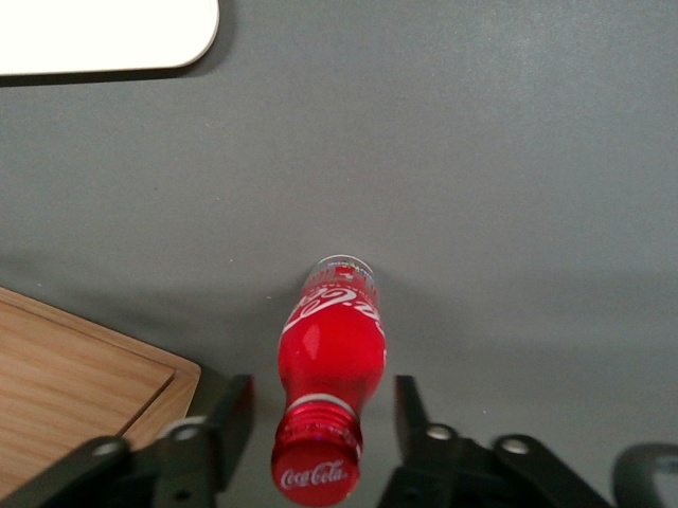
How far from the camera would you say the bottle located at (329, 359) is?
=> 16.1cm
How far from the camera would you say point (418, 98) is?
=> 27.4cm
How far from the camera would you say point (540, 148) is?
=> 28.1cm
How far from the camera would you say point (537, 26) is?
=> 26.5cm
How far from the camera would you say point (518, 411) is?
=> 32.3cm
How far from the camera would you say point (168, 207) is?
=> 29.0cm
